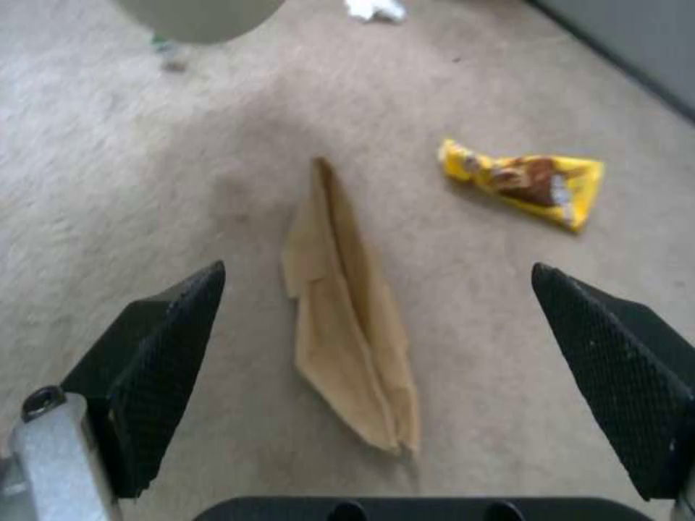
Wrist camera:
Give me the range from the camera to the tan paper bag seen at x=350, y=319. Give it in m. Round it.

Approx. 0.29 metres.

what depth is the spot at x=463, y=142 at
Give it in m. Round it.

Approx. 0.50 metres.

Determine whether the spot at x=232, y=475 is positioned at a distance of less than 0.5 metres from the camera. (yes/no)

Yes.

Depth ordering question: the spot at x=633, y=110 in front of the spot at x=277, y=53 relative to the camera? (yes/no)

No.

